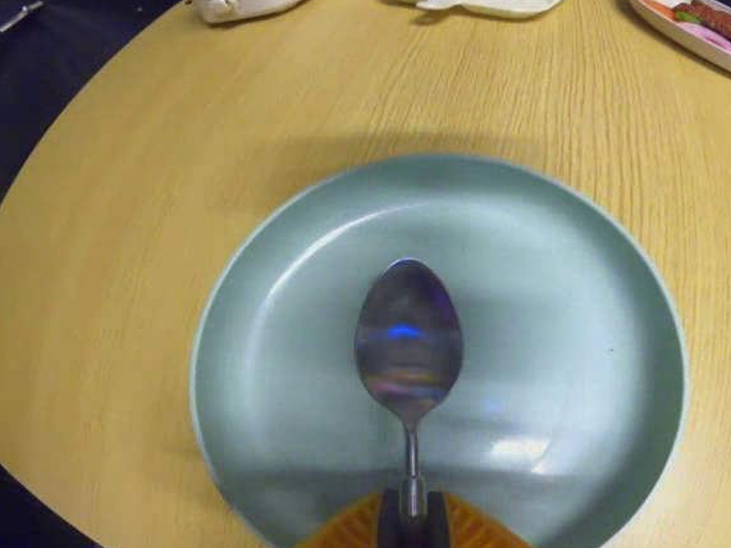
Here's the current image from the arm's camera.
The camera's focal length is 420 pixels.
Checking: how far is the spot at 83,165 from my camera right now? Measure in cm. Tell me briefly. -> Along the camera's viewing axis, the spot at 83,165 is 31.8 cm out.
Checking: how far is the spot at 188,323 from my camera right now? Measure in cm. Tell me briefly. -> Along the camera's viewing axis, the spot at 188,323 is 21.4 cm out.
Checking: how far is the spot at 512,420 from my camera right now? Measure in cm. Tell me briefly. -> Along the camera's viewing axis, the spot at 512,420 is 15.2 cm out.
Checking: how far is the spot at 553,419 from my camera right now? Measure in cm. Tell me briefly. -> Along the camera's viewing axis, the spot at 553,419 is 14.7 cm out.
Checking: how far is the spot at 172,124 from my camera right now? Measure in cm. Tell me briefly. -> Along the camera's viewing axis, the spot at 172,124 is 29.6 cm out.
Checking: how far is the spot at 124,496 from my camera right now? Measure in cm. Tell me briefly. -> Along the camera's viewing axis, the spot at 124,496 is 18.6 cm out.
